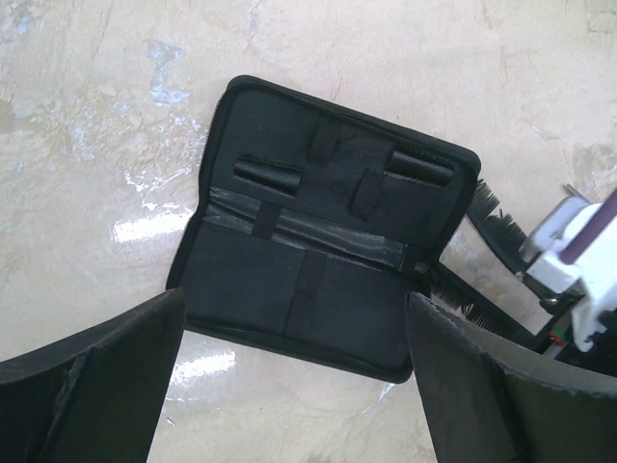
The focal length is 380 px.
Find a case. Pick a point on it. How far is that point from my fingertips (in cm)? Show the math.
Where the fingertips would meet: pixel (293, 296), depth ≈ 14.8 cm
Case: pixel (331, 206), depth ≈ 32.7 cm
Ahead = object depth − fingertip depth = 32.7 − 14.8 = 17.9 cm
Right of the fingertips ≈ 2.2 cm
Down from the fingertips ≈ -4.8 cm
Total distance = √(ahead² + right² + down²) = √(17.9² + 2.2² + (-4.8)²) = 18.7 cm
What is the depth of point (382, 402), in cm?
34.4
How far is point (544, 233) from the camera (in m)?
0.193
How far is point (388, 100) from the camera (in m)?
0.344
